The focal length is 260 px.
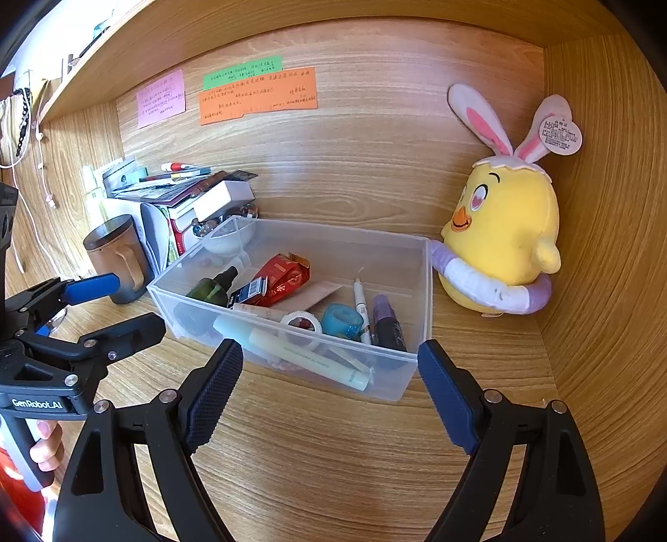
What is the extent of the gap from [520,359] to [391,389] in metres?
0.160

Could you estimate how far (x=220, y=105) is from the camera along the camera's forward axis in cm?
32.2

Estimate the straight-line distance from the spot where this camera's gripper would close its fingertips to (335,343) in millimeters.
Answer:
36

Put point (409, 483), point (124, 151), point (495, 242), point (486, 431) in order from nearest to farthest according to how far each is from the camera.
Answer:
point (486, 431) → point (409, 483) → point (495, 242) → point (124, 151)

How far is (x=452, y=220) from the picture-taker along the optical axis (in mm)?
269

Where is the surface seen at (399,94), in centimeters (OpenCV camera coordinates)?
(9.1, -23.7, 26.4)

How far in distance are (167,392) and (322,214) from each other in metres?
0.359

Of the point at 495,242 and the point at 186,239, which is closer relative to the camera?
the point at 495,242

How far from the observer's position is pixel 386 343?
0.221 meters

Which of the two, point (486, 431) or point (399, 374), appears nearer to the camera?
point (486, 431)

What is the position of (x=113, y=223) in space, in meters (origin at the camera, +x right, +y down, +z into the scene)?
(-0.321, -0.079, 0.278)

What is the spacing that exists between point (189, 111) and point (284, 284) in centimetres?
36.2

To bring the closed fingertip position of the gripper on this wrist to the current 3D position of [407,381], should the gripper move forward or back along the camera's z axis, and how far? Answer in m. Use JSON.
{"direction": "forward", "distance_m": 0.044}

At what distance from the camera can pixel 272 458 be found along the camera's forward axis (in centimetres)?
16.1

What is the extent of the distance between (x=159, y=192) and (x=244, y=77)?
0.702 feet

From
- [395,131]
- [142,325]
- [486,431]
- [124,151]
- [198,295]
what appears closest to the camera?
[486,431]

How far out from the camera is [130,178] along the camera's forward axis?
15.33 inches

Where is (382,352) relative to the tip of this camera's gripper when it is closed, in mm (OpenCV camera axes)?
(33, 11, 28)

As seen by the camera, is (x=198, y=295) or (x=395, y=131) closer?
(x=198, y=295)

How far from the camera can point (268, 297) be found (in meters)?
0.267

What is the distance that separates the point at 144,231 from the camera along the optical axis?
0.997ft

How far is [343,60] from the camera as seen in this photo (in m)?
0.250

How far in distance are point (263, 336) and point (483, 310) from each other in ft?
0.732

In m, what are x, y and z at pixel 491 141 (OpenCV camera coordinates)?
(0.197, -0.163, 0.235)

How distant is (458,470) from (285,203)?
0.413 metres

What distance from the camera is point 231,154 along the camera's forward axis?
1.225 feet

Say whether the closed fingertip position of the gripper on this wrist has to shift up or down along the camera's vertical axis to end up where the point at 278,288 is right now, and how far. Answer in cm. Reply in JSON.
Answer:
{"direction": "up", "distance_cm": 2.4}
